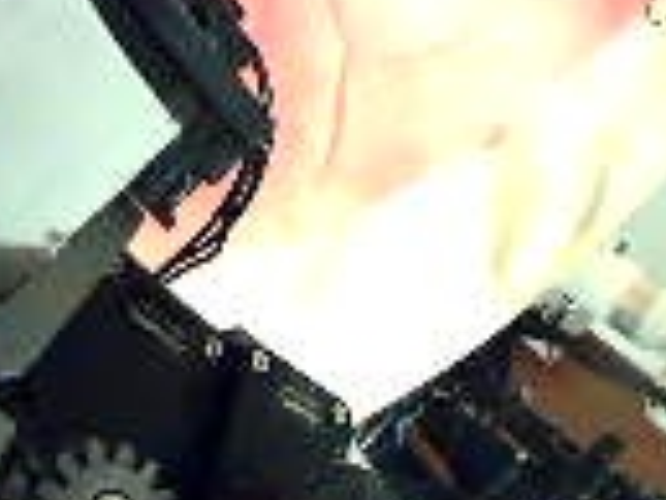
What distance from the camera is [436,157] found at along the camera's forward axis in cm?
24.4

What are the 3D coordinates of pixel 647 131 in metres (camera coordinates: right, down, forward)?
(0.420, -0.119, 0.413)

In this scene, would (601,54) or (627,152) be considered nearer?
(601,54)

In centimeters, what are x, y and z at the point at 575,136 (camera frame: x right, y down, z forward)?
(22.7, -9.0, 31.8)

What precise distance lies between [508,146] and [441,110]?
8.6 centimetres

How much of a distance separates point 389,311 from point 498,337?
37.6 centimetres

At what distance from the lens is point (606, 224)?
1.612 ft

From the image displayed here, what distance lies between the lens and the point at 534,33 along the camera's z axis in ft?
0.718

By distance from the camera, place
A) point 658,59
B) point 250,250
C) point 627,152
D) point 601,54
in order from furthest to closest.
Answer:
point 627,152
point 658,59
point 601,54
point 250,250

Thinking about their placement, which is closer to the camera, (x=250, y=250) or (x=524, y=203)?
(x=250, y=250)

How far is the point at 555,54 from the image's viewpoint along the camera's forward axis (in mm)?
240

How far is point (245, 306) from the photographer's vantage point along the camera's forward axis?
252 mm

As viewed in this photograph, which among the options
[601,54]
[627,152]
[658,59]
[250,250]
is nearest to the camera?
[250,250]

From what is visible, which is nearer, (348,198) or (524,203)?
(348,198)

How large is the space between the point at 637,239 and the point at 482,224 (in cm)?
141.0

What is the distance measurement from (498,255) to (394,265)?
0.130 meters

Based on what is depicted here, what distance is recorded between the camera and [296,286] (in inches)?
10.24

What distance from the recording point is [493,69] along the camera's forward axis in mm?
221

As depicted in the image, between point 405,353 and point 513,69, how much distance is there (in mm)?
275

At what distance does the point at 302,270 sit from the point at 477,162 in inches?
5.62

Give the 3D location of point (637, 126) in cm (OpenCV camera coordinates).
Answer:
(37.6, -11.9, 38.6)

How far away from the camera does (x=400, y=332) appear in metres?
0.359

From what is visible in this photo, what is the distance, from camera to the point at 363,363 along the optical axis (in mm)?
363
